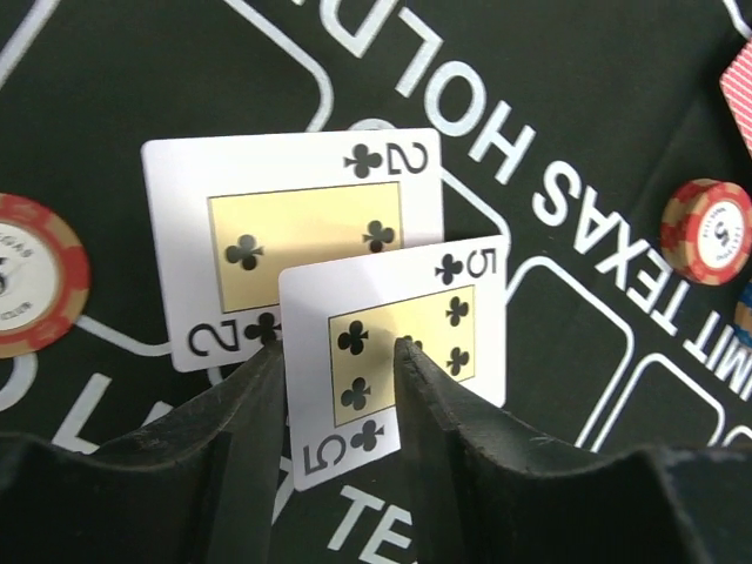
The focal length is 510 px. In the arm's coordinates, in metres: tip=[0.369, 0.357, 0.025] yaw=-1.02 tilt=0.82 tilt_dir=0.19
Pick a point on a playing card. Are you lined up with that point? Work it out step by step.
Playing card: at (270, 202)
Where the gripper would land if it went straight down: (334, 379)
Gap right in the image ~ -0.017 m
Gap up in the image ~ 0.050 m
Image right, in the arm's axes = (cos(yaw), sin(yaw)) = (cos(-1.02), sin(-1.02)) = (0.523, -0.852)
Image up, in the arm's axes = (-sin(yaw), cos(yaw)) = (0.852, 0.523)
Move = gap right * image right + gap up * image up = -0.017 * (0.523, -0.852) + 0.050 * (0.852, 0.523) = (0.034, 0.041) m
Target = tip + move = (0.369, 0.357) + (0.034, 0.041) = (0.403, 0.398) m
Length of the move = sqrt(0.034**2 + 0.041**2) = 0.053 m
Lined up (within 0.02 m)? 0.053 >= 0.02, so no
